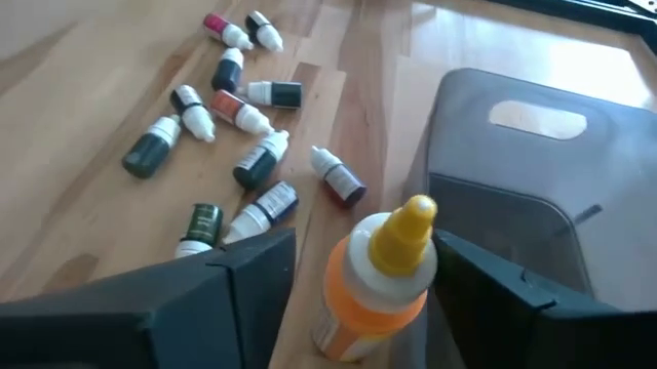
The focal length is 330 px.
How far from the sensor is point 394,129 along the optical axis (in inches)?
10.34

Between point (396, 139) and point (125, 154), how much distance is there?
7.43 inches

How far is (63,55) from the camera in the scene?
10.12 inches

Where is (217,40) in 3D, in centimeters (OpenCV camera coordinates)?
(-10.5, -12.9, 29.6)

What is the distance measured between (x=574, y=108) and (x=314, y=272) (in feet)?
0.574

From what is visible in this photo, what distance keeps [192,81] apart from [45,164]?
112 millimetres

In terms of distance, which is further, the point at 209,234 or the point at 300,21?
the point at 300,21

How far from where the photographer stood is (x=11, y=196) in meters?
0.186

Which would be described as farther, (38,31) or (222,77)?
(38,31)

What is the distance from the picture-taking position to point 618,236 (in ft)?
0.684

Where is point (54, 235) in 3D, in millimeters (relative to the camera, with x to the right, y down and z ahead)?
(-151, 27, 177)

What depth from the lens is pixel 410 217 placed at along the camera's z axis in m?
0.078

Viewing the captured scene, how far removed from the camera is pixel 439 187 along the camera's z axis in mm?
230

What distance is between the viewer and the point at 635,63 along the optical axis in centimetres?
38.9

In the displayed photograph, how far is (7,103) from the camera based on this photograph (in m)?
0.223

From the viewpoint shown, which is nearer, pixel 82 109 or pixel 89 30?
pixel 82 109

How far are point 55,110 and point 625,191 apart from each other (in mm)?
369
